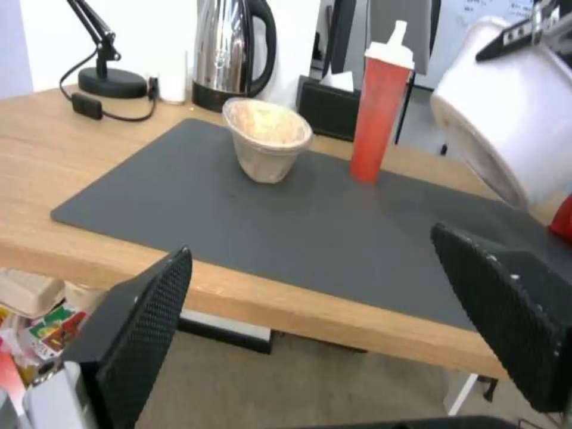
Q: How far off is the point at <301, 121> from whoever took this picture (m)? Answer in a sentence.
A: The point at <301, 121> sits 0.546 m from the camera.
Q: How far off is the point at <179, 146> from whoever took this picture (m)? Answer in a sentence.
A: The point at <179, 146> sits 0.530 m from the camera.
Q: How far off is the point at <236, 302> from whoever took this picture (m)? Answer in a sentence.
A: The point at <236, 302> sits 0.281 m from the camera.
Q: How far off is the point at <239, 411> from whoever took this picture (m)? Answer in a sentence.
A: The point at <239, 411> sits 1.069 m from the camera.
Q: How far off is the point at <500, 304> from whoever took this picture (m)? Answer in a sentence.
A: The point at <500, 304> sits 0.087 m from the camera.
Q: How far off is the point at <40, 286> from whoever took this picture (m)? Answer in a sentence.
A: The point at <40, 286> sits 0.782 m from the camera.
